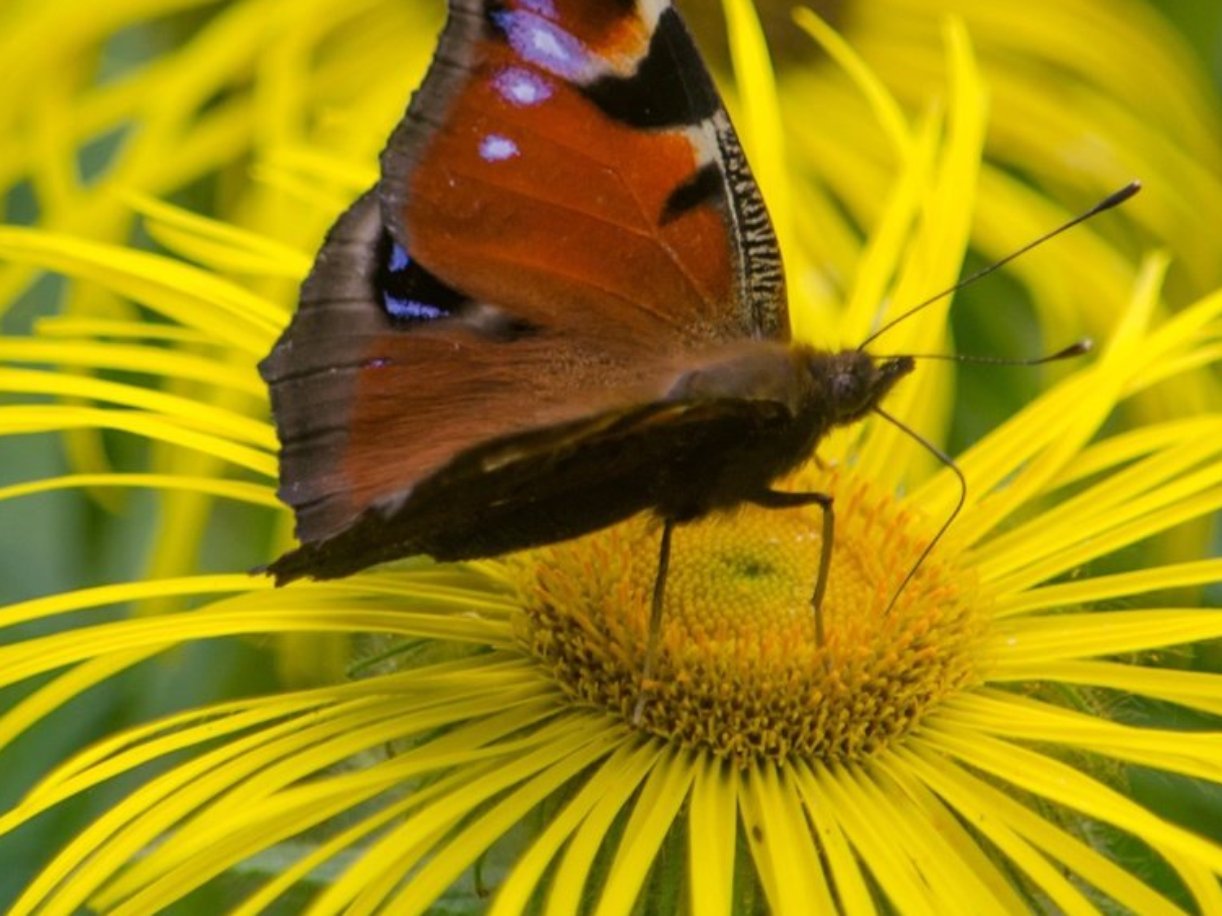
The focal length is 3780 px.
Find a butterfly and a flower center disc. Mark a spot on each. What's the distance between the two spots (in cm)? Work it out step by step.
Butterfly: pixel (549, 282), depth ≈ 21.0 cm
Flower center disc: pixel (759, 627), depth ≈ 20.5 cm
Difference across the image ≈ 2.2 cm
Depth difference = 21.0 − 20.5 = 0.5 cm
Total distance = √(difference across the image² + depth difference²) = √(2.2² + 0.5²) = 2.3 cm
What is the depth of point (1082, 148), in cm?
28.6
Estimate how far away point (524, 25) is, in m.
0.211
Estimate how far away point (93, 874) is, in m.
0.184
